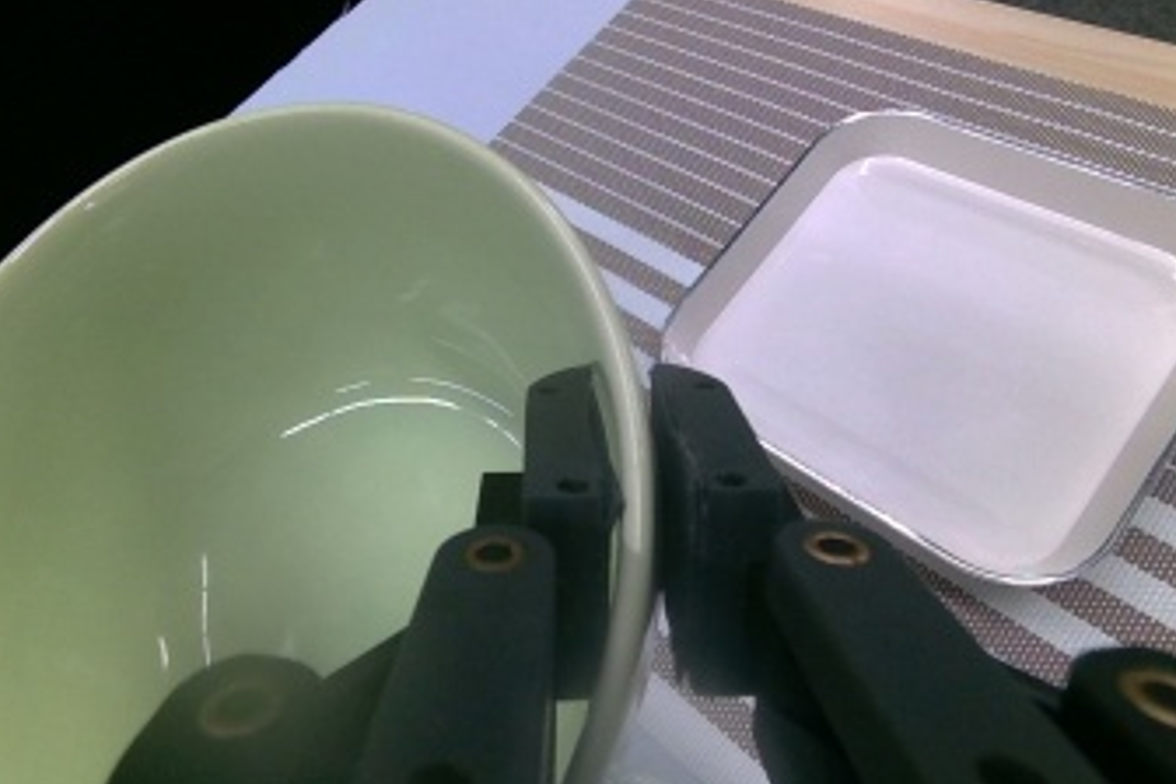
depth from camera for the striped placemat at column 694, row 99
Its depth is about 358mm.
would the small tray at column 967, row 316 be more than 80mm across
yes
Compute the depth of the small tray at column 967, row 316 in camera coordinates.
270mm or so.
